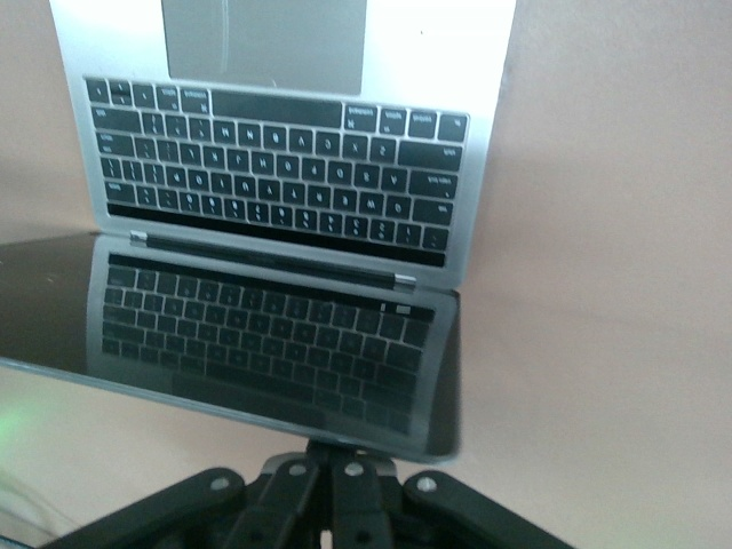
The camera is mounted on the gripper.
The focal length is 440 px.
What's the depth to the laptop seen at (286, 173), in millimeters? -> 310 millimeters.
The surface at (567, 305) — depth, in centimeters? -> 31.5 centimeters.
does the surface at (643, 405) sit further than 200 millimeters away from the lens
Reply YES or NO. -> YES.
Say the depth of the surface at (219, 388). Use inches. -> 6.4 inches.
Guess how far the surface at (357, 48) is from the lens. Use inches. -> 10.5 inches.
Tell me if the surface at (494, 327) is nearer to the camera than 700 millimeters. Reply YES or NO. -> YES.
